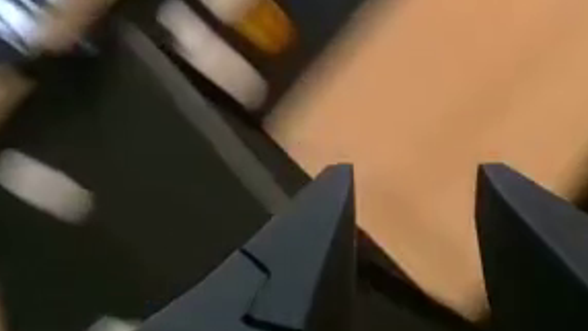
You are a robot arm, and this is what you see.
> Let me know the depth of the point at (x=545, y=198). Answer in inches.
around 3.5 inches
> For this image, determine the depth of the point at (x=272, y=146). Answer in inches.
around 18.1 inches
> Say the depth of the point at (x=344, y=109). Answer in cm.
around 43.4 centimetres
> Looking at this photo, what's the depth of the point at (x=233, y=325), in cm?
around 6.3 centimetres
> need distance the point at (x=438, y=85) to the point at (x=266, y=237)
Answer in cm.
around 34.1 centimetres
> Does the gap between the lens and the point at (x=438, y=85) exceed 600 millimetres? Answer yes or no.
no
